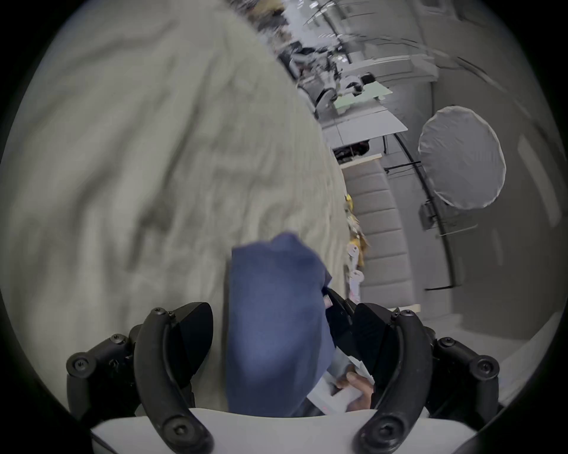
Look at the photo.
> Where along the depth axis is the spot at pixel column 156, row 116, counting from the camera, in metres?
Approximately 0.079 metres
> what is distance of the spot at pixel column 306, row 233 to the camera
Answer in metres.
Approximately 0.295 metres
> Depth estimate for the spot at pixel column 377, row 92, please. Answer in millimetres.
Approximately 2592 millimetres
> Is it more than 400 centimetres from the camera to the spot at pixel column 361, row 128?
No
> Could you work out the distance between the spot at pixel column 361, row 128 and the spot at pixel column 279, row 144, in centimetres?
Approximately 316.0 centimetres
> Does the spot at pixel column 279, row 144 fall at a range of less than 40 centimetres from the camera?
Yes
